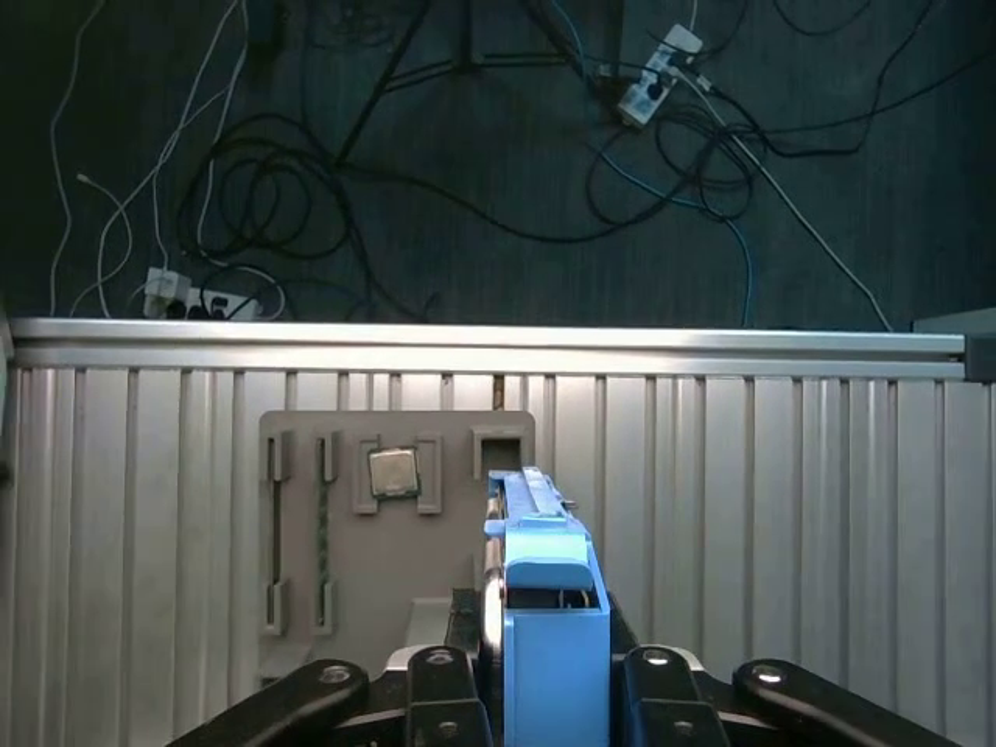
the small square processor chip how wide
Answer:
1.3 inches
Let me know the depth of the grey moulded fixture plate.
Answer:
18.0 inches
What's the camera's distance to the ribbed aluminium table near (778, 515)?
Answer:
19.3 inches
